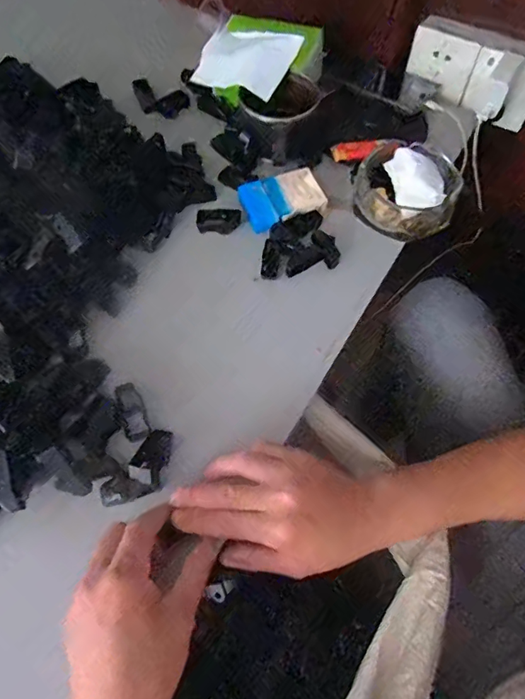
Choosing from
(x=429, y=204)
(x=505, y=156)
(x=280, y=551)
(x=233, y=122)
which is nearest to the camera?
(x=280, y=551)

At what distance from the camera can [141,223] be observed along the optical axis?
0.507 metres

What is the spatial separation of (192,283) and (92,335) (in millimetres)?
117

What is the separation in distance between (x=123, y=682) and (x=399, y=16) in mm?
763

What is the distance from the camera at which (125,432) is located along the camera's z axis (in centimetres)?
41.1

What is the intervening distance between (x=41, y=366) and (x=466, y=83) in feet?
2.081

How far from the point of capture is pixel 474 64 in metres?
0.601

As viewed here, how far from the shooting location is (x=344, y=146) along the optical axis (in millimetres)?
567

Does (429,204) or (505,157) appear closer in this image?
(429,204)

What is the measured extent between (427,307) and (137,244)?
1.069ft

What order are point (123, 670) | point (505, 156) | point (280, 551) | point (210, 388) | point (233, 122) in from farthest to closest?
point (505, 156), point (233, 122), point (210, 388), point (280, 551), point (123, 670)

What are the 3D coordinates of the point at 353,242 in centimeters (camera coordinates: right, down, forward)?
(10.0, -11.8, 51.1)

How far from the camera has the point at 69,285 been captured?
455 millimetres

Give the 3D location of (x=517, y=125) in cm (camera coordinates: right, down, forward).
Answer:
(34.9, -30.7, 63.5)

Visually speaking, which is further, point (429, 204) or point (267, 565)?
point (429, 204)

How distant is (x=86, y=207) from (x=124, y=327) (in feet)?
0.435

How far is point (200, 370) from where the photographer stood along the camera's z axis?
457 millimetres

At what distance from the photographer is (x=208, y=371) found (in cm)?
45.9

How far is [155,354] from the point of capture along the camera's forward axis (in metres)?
0.450

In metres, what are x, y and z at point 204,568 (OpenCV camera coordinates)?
(-0.043, 0.163, 0.344)

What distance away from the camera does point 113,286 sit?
0.470 m

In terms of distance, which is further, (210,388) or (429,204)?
(429,204)

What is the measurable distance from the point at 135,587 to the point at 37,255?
0.317 m
